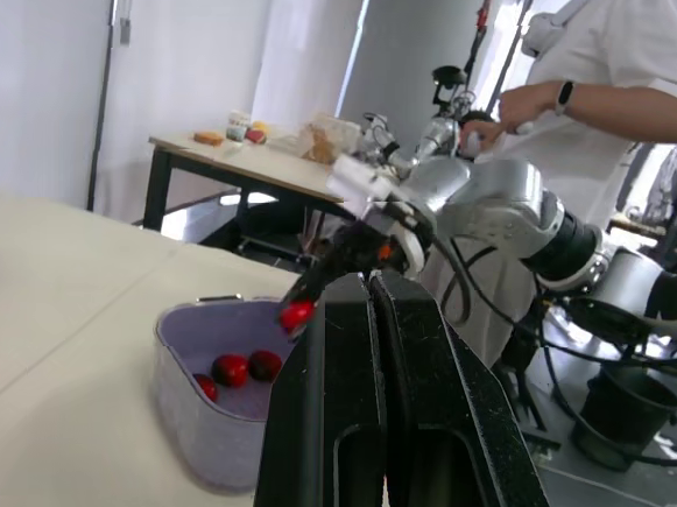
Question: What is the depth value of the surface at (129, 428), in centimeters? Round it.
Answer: 34 centimeters

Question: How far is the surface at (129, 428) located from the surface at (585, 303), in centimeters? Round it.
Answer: 38 centimeters

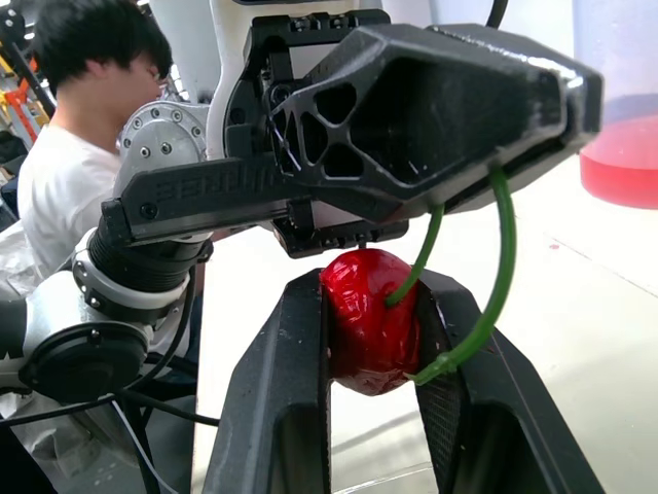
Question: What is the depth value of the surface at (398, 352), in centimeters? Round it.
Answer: 7 centimeters

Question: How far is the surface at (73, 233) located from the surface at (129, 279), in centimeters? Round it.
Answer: 67 centimeters

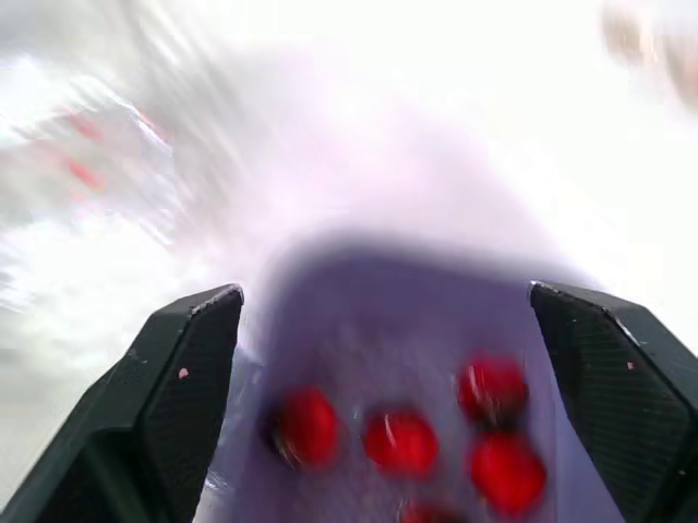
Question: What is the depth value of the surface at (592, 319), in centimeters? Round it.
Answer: 8 centimeters

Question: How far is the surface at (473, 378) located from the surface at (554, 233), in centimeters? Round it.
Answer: 12 centimeters

